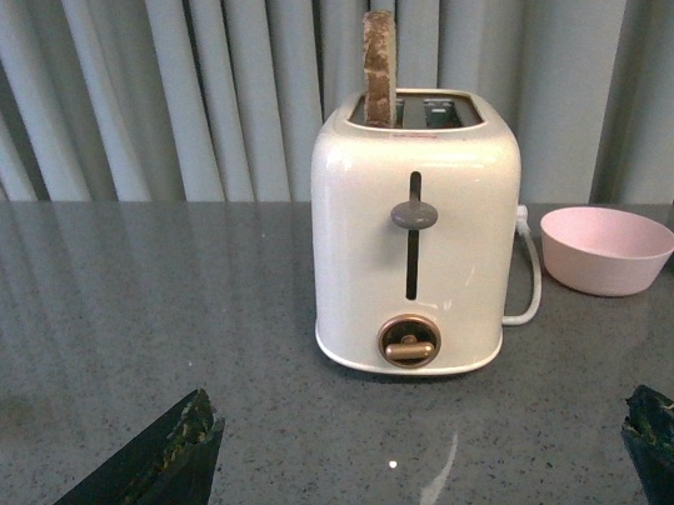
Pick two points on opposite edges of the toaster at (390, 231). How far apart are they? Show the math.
Real size ≈ 12.0 cm
Opposite edges: (313, 231), (514, 231)
Apparent size = 514 - 313 = 201 px
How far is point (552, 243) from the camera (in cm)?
44.6
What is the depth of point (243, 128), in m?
0.614
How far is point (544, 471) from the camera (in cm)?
27.8
